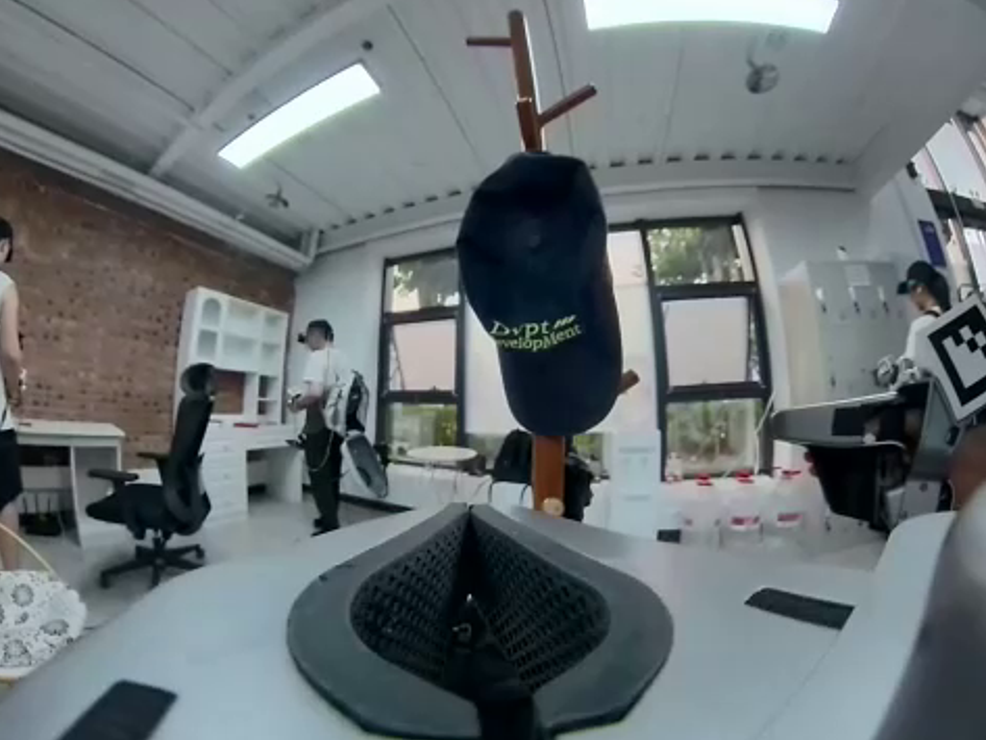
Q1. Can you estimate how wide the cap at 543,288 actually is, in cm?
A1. Approx. 12.7 cm.

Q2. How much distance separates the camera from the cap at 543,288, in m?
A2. Approx. 0.262 m.

